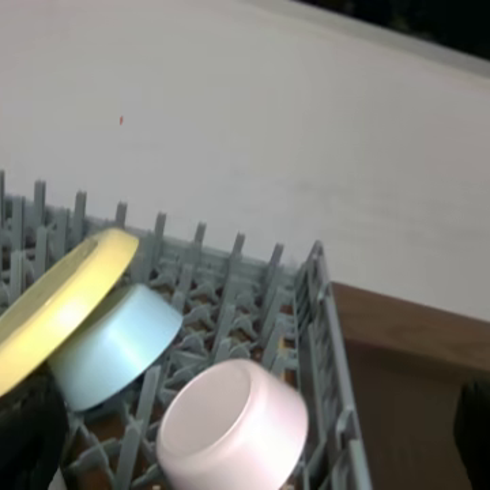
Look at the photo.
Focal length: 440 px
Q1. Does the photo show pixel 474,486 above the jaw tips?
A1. No

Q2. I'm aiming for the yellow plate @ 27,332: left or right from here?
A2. Left

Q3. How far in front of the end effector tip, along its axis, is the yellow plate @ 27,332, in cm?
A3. 15.5 cm

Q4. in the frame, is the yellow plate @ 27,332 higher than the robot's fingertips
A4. Yes

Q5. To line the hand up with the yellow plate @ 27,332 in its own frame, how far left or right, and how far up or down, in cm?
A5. 14.3 cm to the left; 10.0 cm down

